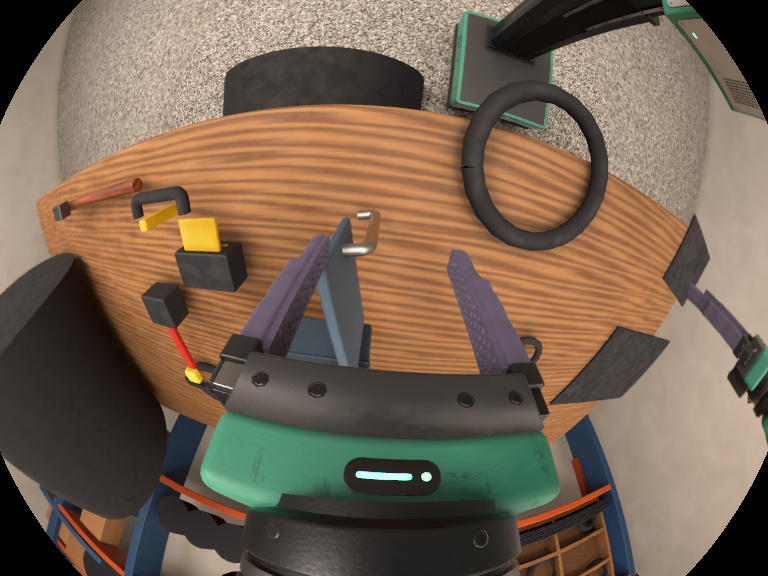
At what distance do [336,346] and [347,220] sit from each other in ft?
0.533

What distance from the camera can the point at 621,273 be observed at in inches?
18.01

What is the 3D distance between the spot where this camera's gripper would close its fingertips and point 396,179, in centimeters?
26.8

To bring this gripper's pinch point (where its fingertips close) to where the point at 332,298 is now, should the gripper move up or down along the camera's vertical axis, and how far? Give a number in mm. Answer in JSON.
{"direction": "down", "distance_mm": 33}

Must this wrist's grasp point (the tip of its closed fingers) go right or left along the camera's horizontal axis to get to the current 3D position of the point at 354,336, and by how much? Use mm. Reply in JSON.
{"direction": "left", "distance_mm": 43}

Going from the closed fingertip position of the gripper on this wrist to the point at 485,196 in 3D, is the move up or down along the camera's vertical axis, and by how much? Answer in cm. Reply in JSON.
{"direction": "up", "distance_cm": 12.2}

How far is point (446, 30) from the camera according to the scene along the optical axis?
2.248ft

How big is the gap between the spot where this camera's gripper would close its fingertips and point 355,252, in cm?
11.7

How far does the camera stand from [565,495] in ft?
4.954

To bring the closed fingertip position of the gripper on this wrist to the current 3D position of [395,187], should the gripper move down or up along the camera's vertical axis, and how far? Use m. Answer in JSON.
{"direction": "up", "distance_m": 0.142}

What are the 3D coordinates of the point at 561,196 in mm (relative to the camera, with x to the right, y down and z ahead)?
(341, -176, 377)

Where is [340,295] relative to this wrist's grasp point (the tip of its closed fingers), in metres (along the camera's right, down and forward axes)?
(-0.049, 0.031, 0.093)

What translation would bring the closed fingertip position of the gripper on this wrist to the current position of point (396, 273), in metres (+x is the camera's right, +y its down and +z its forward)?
(0.020, -0.004, 0.317)

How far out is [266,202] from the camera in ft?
1.336

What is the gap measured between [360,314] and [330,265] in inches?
6.80

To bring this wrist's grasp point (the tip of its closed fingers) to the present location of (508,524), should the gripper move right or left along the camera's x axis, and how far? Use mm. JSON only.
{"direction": "right", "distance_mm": 18}

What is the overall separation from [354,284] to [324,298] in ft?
0.406

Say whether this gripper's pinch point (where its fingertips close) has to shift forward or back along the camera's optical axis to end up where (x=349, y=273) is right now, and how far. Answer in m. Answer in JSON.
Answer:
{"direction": "forward", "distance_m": 0.147}

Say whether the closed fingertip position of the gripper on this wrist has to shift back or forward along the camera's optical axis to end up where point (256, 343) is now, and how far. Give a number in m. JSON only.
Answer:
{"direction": "back", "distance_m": 0.092}

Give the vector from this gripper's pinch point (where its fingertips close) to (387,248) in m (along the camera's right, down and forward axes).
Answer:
(0.002, -0.048, 0.289)
